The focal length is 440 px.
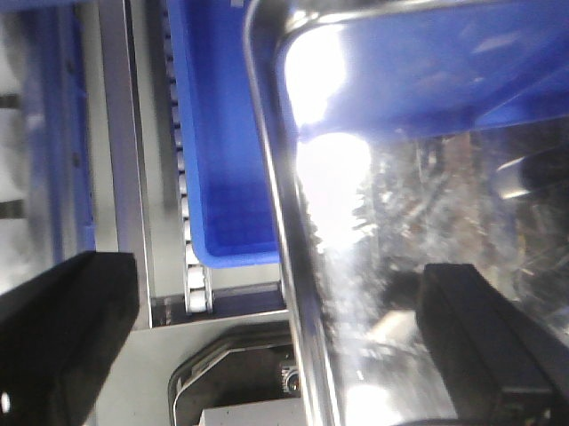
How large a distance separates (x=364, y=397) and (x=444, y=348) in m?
0.054

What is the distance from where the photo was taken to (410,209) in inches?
6.35

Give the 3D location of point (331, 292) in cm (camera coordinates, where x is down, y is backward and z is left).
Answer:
(3.4, -14.8, -1.9)

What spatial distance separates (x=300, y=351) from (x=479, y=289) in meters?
0.060

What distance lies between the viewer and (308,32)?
126 millimetres

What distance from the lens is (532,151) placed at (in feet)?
0.598

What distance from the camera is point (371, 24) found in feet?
0.416

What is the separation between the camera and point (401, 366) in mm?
148

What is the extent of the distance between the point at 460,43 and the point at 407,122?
0.037 meters

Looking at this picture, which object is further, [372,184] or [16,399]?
[372,184]

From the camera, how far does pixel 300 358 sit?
0.137 meters

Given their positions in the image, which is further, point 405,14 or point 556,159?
point 556,159

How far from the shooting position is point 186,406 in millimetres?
862

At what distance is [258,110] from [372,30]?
1.58 inches

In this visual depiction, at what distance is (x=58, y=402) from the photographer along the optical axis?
7.5cm

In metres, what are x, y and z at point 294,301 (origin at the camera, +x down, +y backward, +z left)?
(0.034, -0.134, -0.006)

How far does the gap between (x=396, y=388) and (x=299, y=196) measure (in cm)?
7.1

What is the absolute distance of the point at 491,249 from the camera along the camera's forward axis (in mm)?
170

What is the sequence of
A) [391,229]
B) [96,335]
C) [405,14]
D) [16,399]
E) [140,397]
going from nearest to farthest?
[16,399], [96,335], [405,14], [391,229], [140,397]

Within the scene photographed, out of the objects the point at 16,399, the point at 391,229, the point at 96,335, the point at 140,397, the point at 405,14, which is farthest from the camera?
the point at 140,397

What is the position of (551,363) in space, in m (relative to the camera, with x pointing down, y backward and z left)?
(0.030, -0.076, -0.048)

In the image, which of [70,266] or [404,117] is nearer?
[70,266]

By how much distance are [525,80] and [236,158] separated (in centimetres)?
56.7
